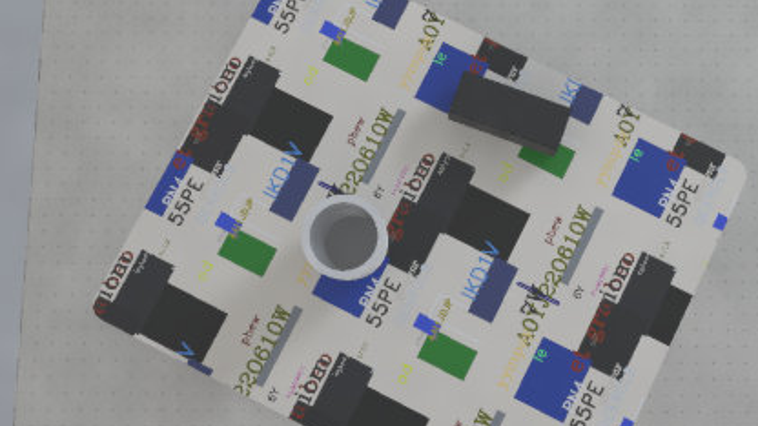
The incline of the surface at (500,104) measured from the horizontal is 0 degrees.
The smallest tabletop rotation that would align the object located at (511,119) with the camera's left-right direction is 21 degrees.
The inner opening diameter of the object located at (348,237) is 4.3 centimeters.
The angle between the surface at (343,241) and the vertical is 90 degrees.
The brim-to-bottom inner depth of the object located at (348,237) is 5.9 centimeters.
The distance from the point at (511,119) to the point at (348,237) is 13.6 centimeters.
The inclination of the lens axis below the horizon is 83 degrees.
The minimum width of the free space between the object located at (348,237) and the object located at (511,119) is 8.2 centimeters.
